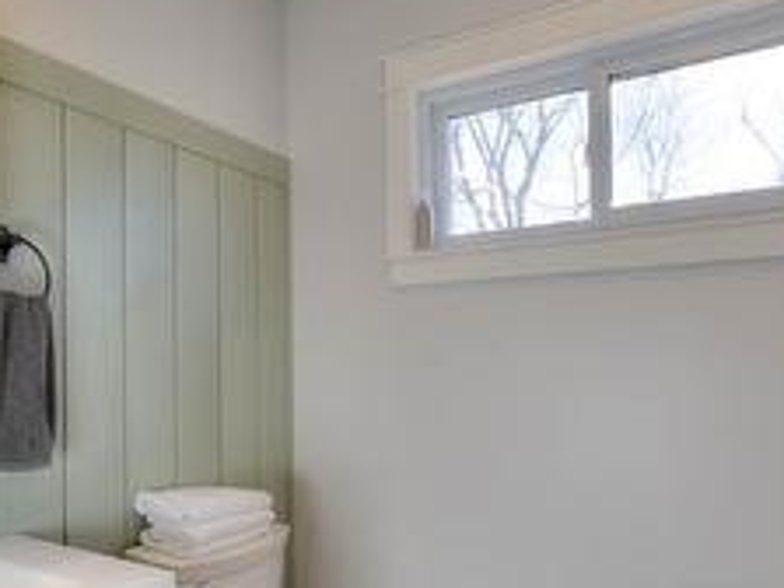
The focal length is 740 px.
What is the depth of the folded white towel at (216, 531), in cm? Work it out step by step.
Endpoints: (139, 540), (275, 522)
True span ≈ 31.5 cm
Apparent span = √((275 - 139)² + (540 - 522)²) = 137 px
Distance = focal length · true span / apparent span = 740 · 31.5 / 137 = 170.1 cm
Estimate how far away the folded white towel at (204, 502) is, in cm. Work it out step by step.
Endpoints: (133, 506), (273, 499)
True span ≈ 32.5 cm
Apparent span = √((273 - 133)² + (506 - 499)²) = 140 px
Distance = focal length · true span / apparent span = 740 · 32.5 / 140 = 171.8 cm
